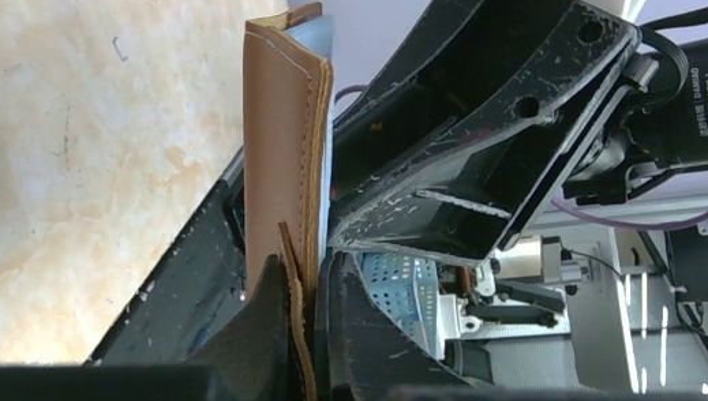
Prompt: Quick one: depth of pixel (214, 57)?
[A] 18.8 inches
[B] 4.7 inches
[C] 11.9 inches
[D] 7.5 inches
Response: A

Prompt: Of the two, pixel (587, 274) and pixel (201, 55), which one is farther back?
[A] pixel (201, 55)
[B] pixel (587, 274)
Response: B

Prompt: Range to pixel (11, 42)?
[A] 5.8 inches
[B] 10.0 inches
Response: B

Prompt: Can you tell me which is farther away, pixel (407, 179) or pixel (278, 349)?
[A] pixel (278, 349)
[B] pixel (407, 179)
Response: B

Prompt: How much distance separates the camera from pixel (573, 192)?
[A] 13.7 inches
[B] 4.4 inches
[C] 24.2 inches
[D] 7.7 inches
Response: A

